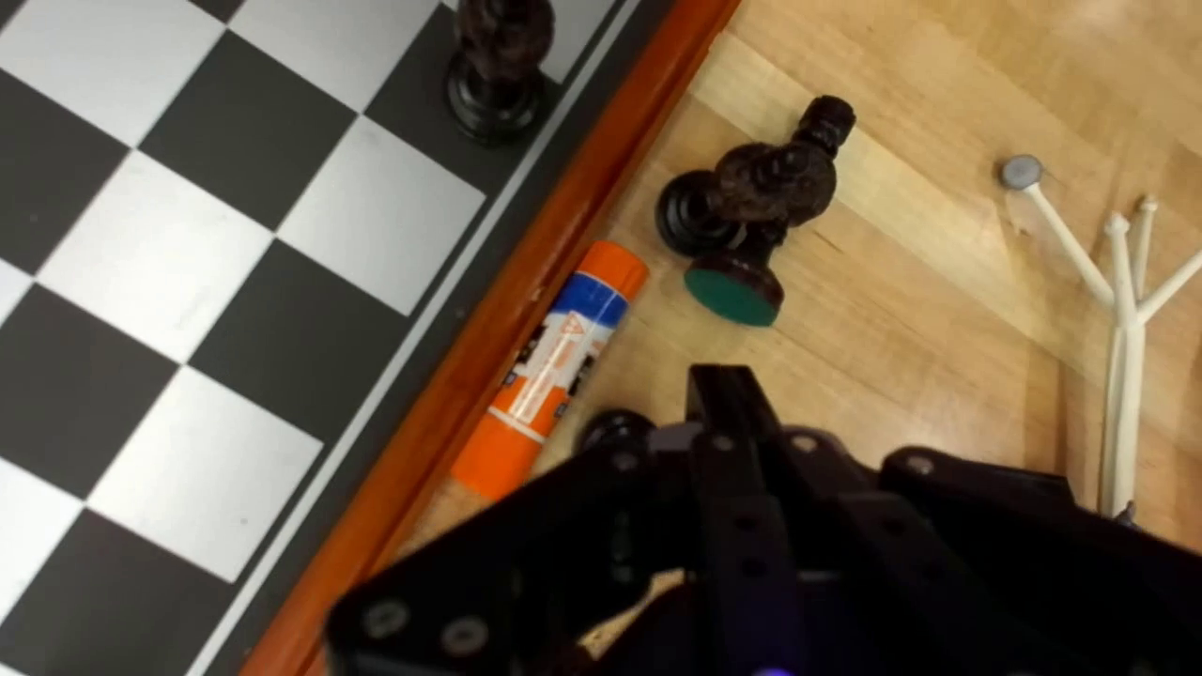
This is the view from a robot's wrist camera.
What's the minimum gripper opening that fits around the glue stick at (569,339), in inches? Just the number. 0.8
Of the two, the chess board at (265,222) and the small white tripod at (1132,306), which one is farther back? small white tripod
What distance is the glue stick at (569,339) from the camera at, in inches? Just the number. 7.8
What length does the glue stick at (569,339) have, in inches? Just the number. 3.2
